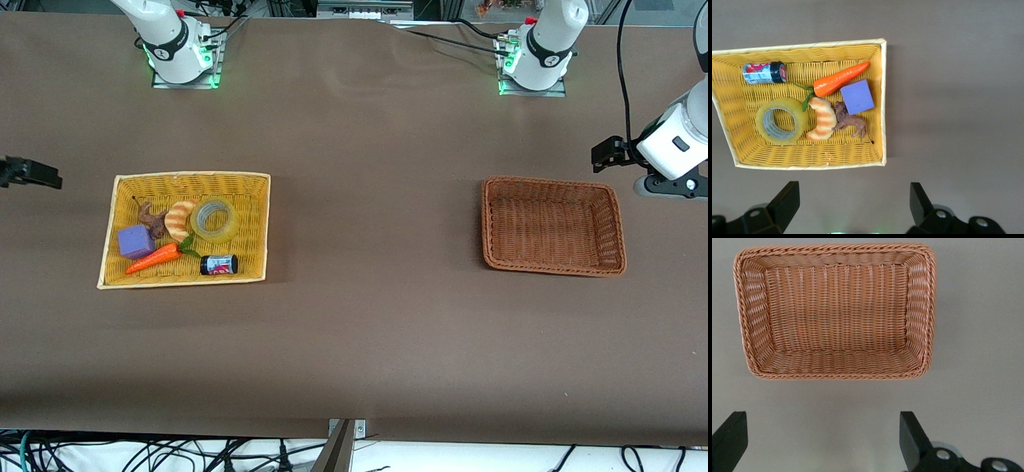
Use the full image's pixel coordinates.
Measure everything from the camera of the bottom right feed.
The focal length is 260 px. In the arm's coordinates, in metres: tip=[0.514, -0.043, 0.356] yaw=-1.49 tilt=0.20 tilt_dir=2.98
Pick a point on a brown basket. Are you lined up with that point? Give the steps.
Brown basket: at (751, 317)
Going straight down, the gripper lands at: (843, 299)
Gap right in the picture ≈ -0.167 m
Gap up in the picture ≈ -0.021 m
Picture right, in the arm's axes = (cos(yaw), sin(yaw)) = (cos(-1.49), sin(-1.49)) = (0.081, -0.997)
Picture up, in the arm's axes = (-sin(yaw), cos(yaw)) = (0.997, 0.081)
Move = gap right × picture right + gap up × picture up = -0.167 × (0.081, -0.997) + (-0.021) × (0.997, 0.081) = (-0.034, 0.165) m
Target = tip + move = (0.514, -0.043) + (-0.034, 0.165) = (0.480, 0.122) m
Length of the move = √((-0.034)² + 0.165²) = 0.168 m
Lined up (within 0.02 m)? 0.168 ≥ 0.02, so no
